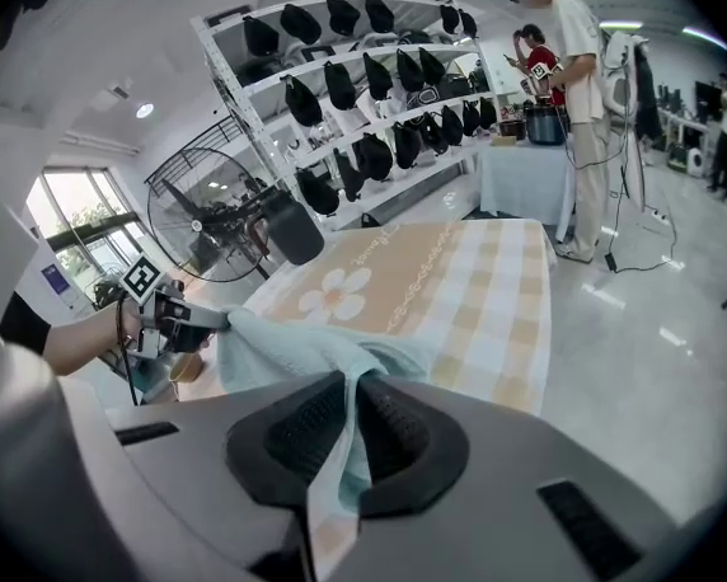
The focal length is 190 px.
> Estimate the depth separation of the surface at x=347, y=192 relative to the surface at x=203, y=311. [inches]
25.8 in
> Work out whether the surface at x=510, y=332 or the surface at x=304, y=170 is the more distant one.
the surface at x=304, y=170
> What's the distance to the surface at x=397, y=297 from the camera position? [inches]
12.4 in
> Say whether the surface at x=280, y=271 sits closer to the lens than the surface at x=370, y=300 does. Return a boolean.
false
